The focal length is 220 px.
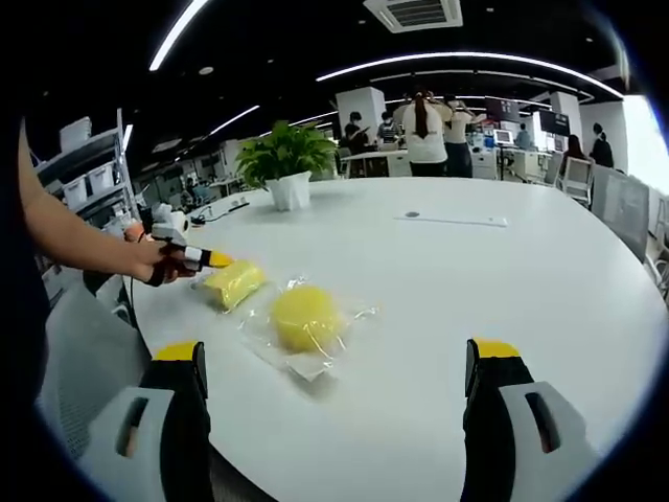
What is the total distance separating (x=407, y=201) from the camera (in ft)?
2.16

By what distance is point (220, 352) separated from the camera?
0.23m

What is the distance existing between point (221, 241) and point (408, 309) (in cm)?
60.0

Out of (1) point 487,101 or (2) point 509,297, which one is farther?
(1) point 487,101

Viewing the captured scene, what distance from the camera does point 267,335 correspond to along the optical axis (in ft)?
0.85

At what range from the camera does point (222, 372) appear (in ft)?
0.67

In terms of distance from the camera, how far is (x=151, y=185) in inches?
173.87

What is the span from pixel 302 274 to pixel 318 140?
536 mm

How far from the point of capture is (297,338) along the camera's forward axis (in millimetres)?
220

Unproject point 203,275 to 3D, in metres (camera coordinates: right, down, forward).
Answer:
(-0.305, 0.066, 0.437)

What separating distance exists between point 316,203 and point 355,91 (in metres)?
5.57

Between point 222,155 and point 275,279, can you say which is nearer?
point 275,279

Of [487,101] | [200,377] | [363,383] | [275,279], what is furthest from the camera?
[487,101]

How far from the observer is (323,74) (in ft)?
11.23

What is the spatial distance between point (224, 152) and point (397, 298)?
6.52 m

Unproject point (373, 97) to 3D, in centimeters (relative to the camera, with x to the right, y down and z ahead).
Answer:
(97.2, -387.9, 473.3)

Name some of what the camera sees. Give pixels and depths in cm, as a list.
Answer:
- round block [304, 318]: 22.2 cm
- oblong block [234, 283]: 31.4 cm
- potted plant [284, 167]: 71.1 cm
- white table [502, 283]: 25.1 cm

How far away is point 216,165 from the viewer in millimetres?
5566
